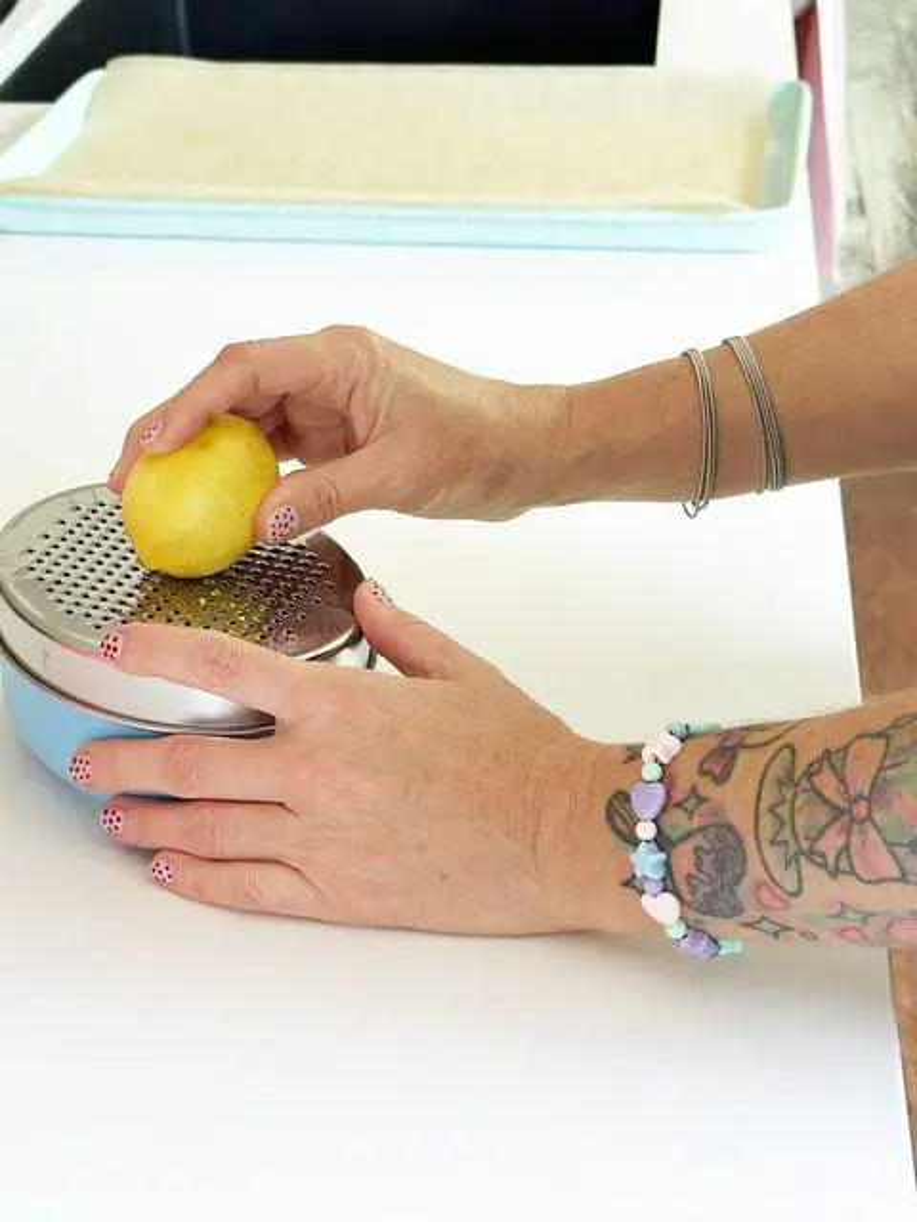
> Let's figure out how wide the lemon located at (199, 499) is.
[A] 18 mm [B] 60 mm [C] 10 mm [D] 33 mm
[B]
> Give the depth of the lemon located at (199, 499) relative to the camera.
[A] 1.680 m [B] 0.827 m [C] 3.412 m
[B]
